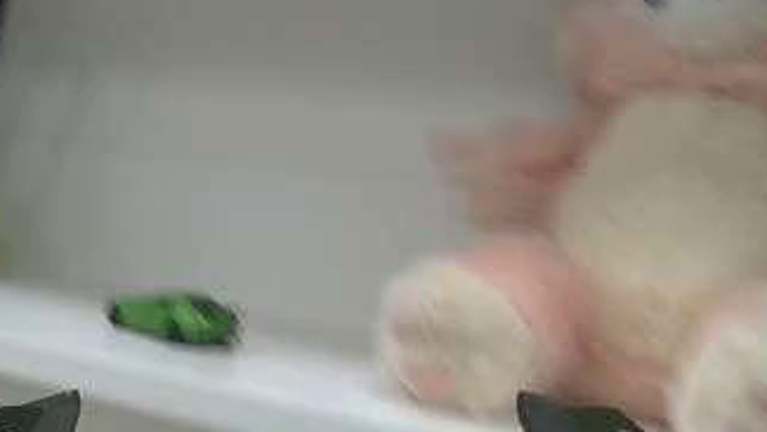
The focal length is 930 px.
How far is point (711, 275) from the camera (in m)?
0.378
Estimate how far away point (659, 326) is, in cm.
38.3
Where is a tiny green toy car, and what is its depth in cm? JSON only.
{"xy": [185, 319], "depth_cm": 46.8}
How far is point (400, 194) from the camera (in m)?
0.601
